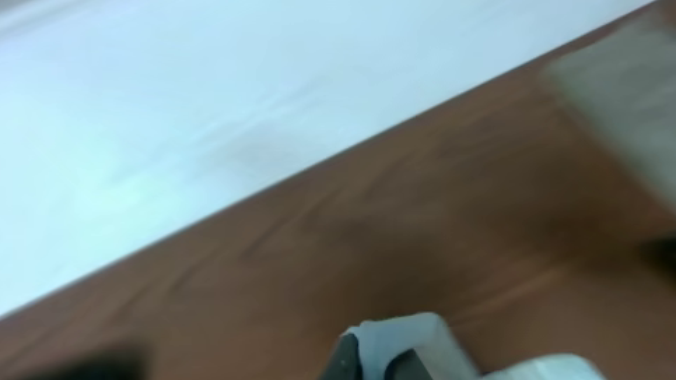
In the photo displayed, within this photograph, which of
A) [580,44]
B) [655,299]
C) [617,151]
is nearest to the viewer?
[655,299]

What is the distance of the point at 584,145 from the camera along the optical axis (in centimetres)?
64.7

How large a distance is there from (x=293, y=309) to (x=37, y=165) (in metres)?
0.35

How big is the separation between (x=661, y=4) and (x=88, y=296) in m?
1.08

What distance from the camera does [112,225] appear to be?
26.64 inches

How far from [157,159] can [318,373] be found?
0.35 metres

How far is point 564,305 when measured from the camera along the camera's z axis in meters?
0.52

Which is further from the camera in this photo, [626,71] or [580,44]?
[580,44]

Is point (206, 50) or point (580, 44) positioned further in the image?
point (580, 44)

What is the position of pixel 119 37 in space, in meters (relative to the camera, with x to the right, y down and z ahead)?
(-0.229, -0.161, 0.499)

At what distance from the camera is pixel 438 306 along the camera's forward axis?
56.0 centimetres

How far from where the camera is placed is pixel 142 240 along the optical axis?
718 millimetres

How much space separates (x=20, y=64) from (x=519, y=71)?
696 millimetres

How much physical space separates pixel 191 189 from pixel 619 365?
0.60 metres

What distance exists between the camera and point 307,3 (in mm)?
549

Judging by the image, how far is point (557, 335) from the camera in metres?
0.51

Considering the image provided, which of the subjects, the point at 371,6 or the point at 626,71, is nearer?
the point at 371,6

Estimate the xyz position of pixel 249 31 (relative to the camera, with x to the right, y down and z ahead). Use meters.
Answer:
(-0.102, -0.187, 0.548)

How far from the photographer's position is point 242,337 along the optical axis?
602 mm

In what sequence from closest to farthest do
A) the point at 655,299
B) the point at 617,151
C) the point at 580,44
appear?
the point at 655,299 → the point at 617,151 → the point at 580,44

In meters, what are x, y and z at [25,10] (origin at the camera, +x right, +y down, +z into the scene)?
(-0.293, -0.170, 0.454)

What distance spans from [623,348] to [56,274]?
30.30 inches

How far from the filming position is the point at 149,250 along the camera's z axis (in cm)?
72.7
